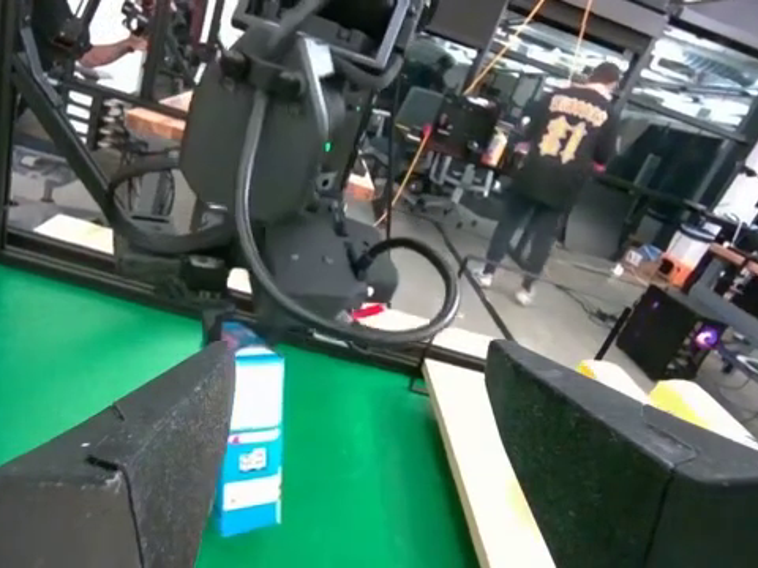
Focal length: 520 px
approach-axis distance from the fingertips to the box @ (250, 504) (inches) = 6.7
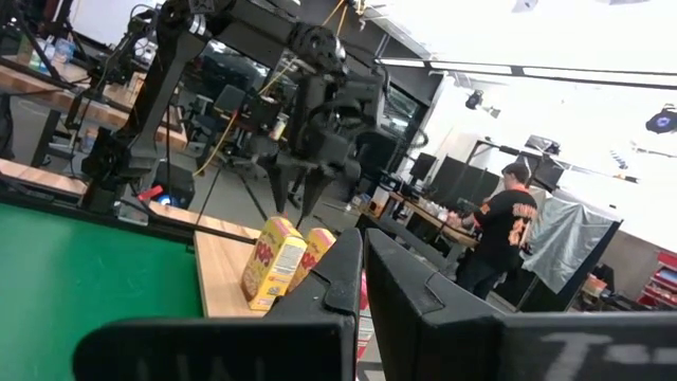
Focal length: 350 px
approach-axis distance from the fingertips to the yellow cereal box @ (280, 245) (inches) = 13.2
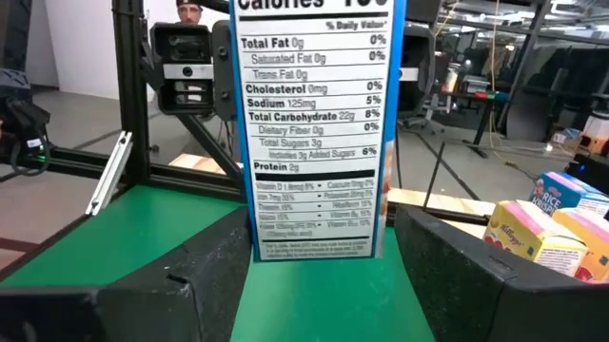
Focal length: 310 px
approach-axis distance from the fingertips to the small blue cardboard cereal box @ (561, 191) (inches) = 10.4
